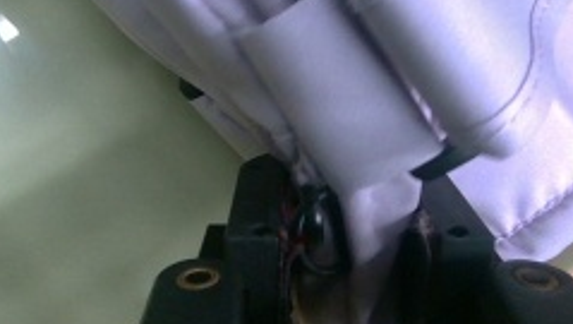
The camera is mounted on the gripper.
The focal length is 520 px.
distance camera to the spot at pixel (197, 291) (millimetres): 69
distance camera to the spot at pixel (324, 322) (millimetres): 89
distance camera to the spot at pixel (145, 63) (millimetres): 137
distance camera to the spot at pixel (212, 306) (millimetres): 66
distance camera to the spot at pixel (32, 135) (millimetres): 127
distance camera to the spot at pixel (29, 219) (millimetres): 125
